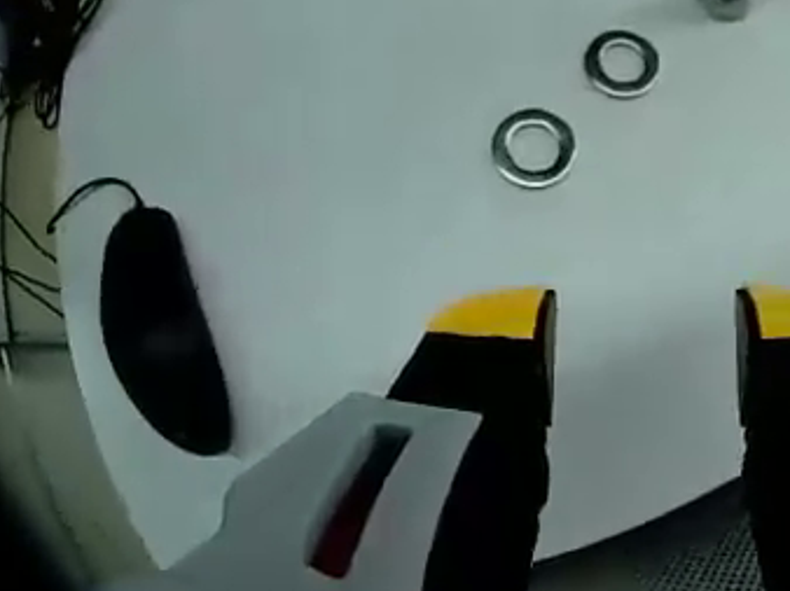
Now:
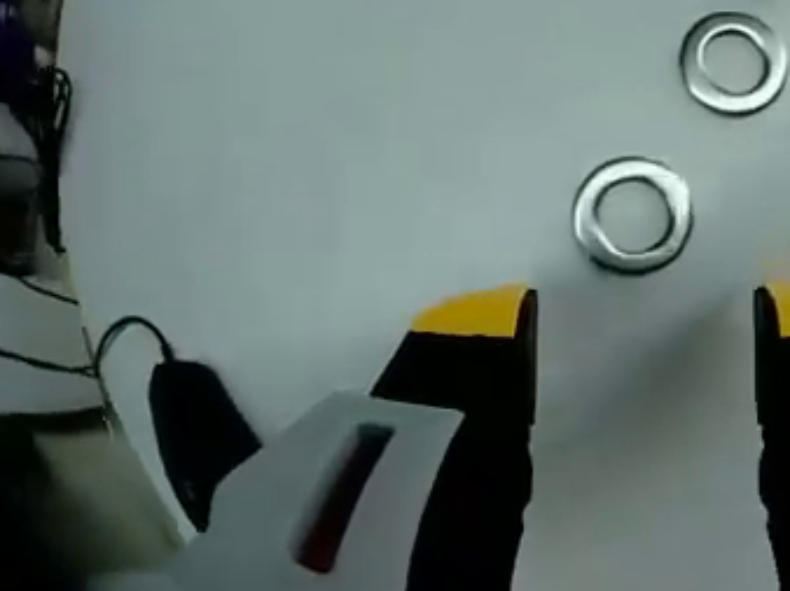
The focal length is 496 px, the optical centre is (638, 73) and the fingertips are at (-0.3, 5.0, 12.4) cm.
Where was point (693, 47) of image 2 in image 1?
[595, 50]
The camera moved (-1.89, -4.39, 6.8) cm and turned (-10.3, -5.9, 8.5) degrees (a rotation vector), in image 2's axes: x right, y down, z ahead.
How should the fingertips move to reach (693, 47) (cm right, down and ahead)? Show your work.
In image 1: (595, 50)
Lens distortion: small
Without the rotation = (595, 50) rotated by (10.3, 5.9, -8.5) degrees = (636, -38)
Shift in y = -38 − 47 = -85 px
Pixels from centre = -38 − 73 = -111 px
Depth = (focal length × move down − pixels from centre × move ahead) / shift = (496 × (-4.39) − (-111) × 6.8) / (-85) = (-2177.44 − (-754.8)) / (-85) = -1422.64 / (-85) = 16.7 cm
Right of the camera = (x − centre x) × depth / focal length = (693 − 638) × 16.7 / 496 = 1.9 cm
Down from the camera = (y − centre y) × depth / focal length = (47 − 73) × 16.7 / 496 = -0.9 cm
From the fingertips = (right, down, depth) − fingertips = (1.9, -0.9, 16.7) − (-0.3, 5.0, 12.4) = (2.2, -5.9, 4.3) cm
Between the fingers? no
